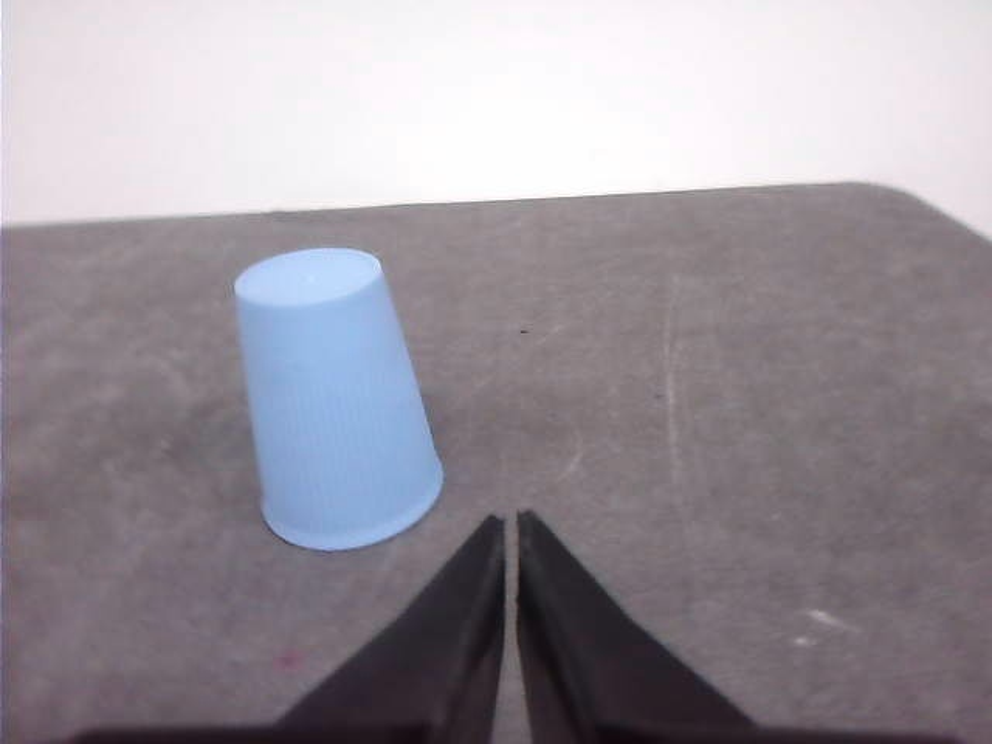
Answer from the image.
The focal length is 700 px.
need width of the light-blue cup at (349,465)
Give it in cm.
6.7 centimeters
